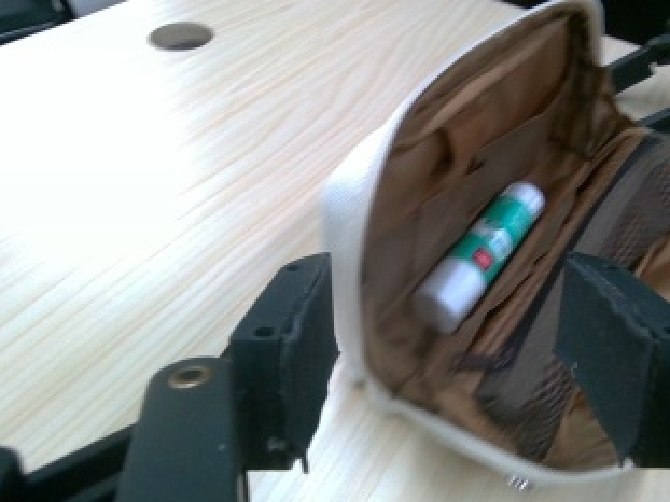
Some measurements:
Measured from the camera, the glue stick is 8 inches away.
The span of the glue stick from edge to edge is 1 inch.
